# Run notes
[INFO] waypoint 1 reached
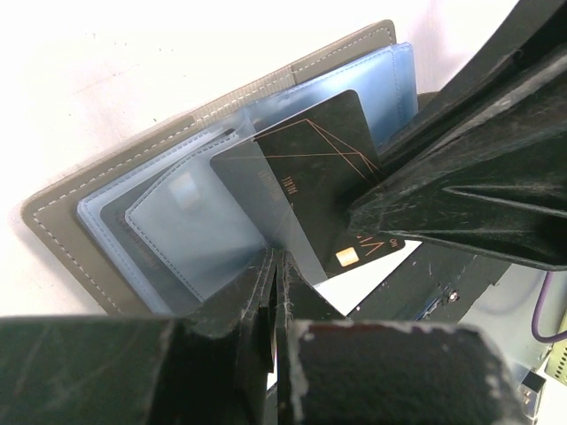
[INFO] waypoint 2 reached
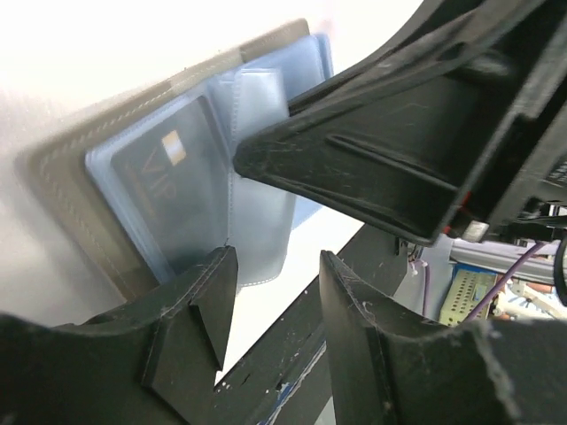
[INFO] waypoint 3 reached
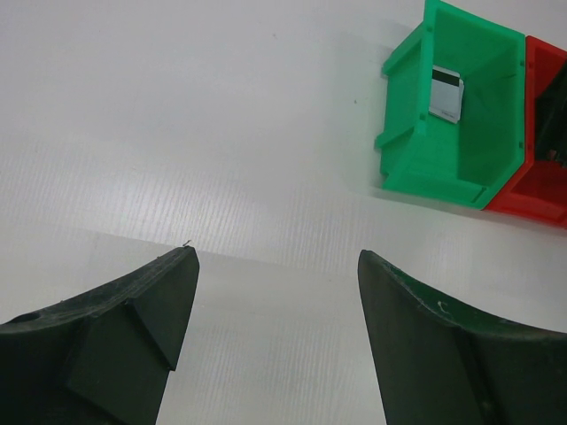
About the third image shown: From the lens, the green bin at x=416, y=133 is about 0.29 meters away.
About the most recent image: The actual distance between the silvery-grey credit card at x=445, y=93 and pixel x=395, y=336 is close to 0.38 meters.
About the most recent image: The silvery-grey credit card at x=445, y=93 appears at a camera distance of 0.39 meters.
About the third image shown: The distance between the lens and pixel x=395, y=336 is 0.09 meters.
